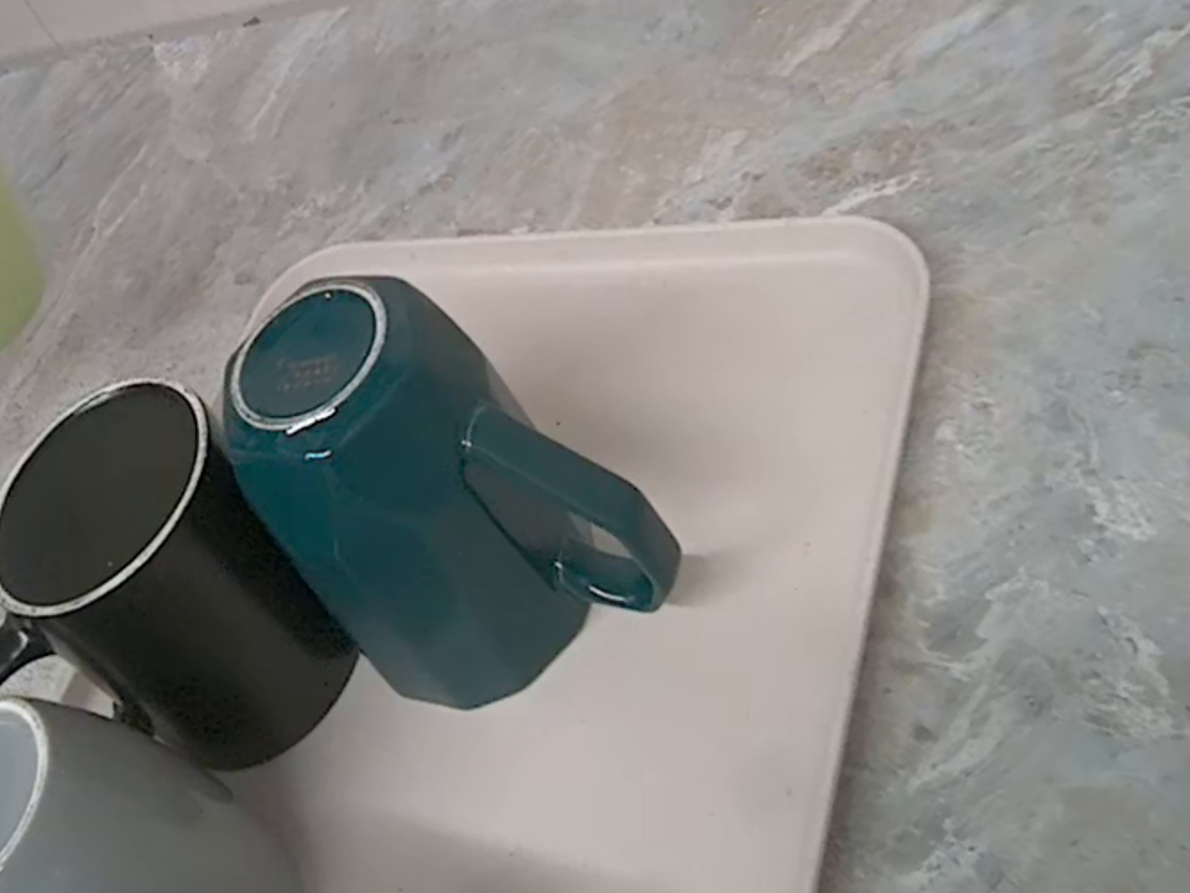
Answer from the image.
Query: how long is the dark teal mug at <454, 528>
[centimeters] Leave out the unit.
Result: 12.8
Query: Do you know how wide the dark teal mug at <454, 528> is? [centimeters] Leave out the unit.
Result: 7.5
Query: Estimate, in the real 3D scene, the distance from the dark teal mug at <454, 528> to the black mug at <142, 580>. [centimeters] Leave out the unit.
Result: 8.8
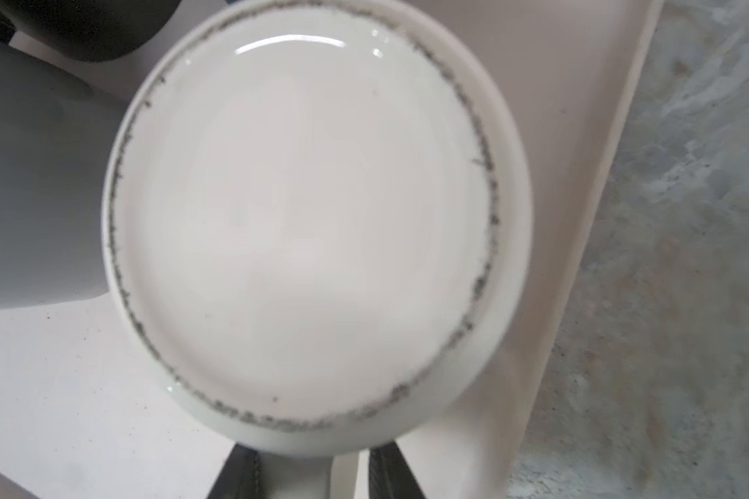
Query: Do you know how wide the white mug is? [centimeters] Leave out the unit.
Result: 7.3
